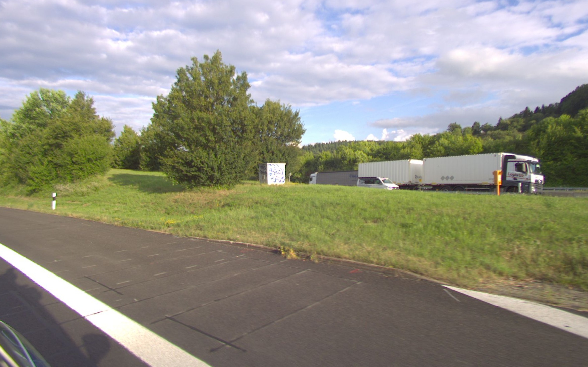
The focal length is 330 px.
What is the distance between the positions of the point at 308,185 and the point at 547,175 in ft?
178

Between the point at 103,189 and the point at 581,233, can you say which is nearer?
the point at 581,233

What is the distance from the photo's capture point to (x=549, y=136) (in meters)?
59.3

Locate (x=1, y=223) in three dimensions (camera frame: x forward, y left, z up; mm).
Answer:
(13712, 12246, -1649)

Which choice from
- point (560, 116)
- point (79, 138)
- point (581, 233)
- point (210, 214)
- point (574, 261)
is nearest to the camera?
point (574, 261)

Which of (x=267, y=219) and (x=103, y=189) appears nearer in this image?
(x=267, y=219)

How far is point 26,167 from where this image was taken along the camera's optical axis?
3352cm

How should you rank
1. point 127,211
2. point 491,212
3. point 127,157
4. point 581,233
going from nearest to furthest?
point 581,233
point 491,212
point 127,211
point 127,157

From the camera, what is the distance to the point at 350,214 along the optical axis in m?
10.3

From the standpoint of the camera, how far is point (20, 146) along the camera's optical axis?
126ft

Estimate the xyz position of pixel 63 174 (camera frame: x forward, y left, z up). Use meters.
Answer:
(30.24, 21.21, 0.78)

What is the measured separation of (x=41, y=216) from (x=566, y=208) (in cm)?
2230

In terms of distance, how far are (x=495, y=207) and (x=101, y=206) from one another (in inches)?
826

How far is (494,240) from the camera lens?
6.97 metres

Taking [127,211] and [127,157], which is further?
[127,157]

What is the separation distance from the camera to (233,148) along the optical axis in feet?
58.9

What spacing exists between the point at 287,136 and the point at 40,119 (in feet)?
100

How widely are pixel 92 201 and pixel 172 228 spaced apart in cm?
1594

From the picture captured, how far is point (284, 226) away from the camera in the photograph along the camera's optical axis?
366 inches

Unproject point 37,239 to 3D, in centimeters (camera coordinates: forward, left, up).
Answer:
(928, 726, -155)

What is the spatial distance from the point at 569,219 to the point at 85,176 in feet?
109

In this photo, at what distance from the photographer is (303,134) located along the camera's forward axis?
30028 millimetres

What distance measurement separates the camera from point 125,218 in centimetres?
1393
